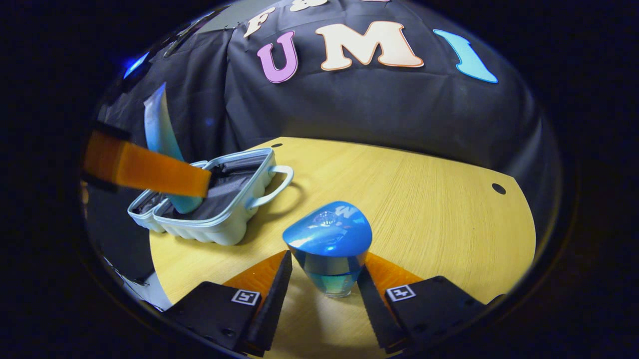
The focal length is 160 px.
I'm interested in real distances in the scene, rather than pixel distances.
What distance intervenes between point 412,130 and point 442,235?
15.96 inches

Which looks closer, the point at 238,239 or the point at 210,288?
the point at 210,288

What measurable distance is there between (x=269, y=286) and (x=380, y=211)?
234 millimetres

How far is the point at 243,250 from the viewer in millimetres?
220

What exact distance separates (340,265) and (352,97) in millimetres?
576

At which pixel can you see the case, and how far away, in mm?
(214,199), 332 mm

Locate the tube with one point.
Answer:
(162, 144)

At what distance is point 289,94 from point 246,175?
466 millimetres

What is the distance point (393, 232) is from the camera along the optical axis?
8.77 inches

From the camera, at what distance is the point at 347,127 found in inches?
22.37

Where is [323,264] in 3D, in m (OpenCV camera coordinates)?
(0.002, 0.047, 0.076)

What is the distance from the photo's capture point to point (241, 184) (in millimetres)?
370

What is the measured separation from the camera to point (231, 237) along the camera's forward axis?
210mm

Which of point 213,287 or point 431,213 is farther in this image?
point 431,213

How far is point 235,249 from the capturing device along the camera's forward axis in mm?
221

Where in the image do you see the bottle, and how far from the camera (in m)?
(329,249), 0.072 m

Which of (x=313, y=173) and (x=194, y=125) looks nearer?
(x=313, y=173)

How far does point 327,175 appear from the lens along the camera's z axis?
399 millimetres

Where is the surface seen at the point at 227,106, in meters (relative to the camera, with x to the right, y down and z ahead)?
(-0.644, -0.625, 0.865)

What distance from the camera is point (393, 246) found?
0.654ft
